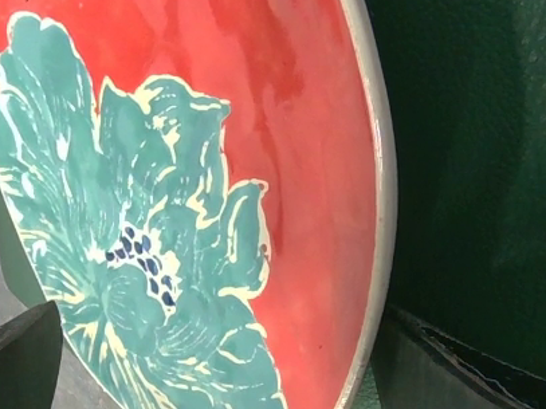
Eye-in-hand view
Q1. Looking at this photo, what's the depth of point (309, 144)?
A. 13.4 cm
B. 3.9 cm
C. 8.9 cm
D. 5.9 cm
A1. A

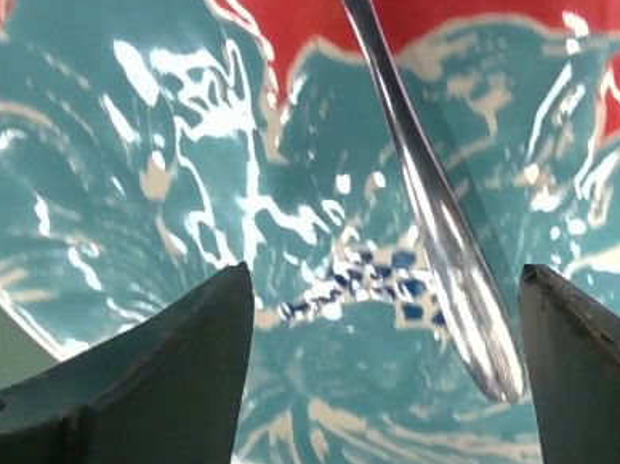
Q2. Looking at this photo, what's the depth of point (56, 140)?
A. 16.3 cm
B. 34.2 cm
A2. A

